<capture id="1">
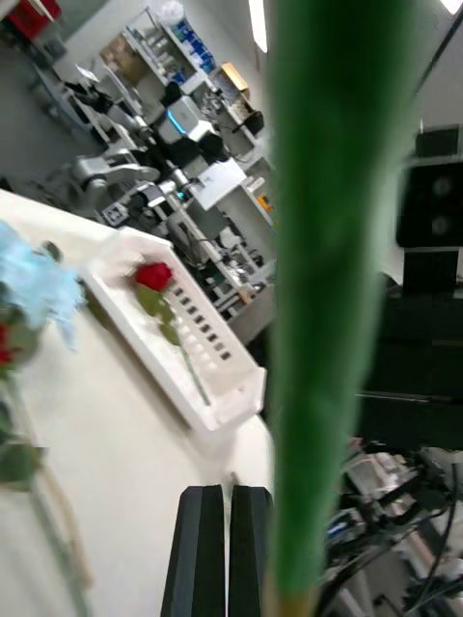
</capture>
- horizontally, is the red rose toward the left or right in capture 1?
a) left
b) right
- a)
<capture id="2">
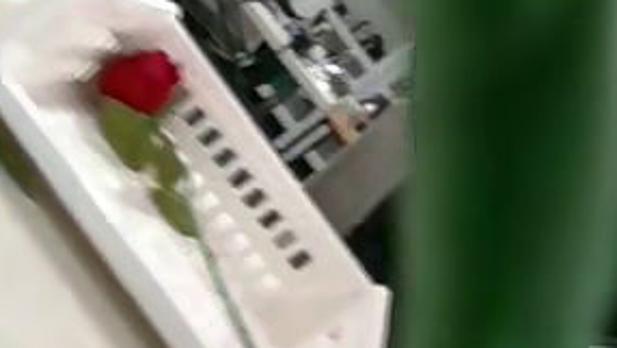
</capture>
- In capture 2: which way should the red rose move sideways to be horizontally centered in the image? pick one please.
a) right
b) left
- a)
